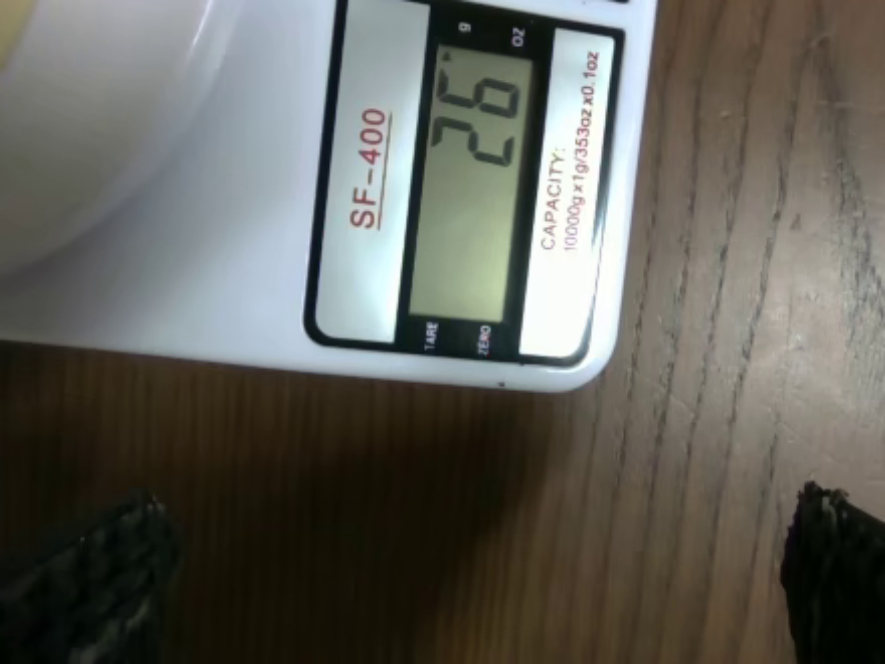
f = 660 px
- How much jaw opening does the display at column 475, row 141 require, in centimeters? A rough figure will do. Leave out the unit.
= 2
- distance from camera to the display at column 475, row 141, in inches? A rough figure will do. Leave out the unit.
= 5
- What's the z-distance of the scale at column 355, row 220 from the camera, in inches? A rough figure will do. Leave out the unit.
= 5
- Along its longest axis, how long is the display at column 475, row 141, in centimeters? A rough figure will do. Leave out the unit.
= 5
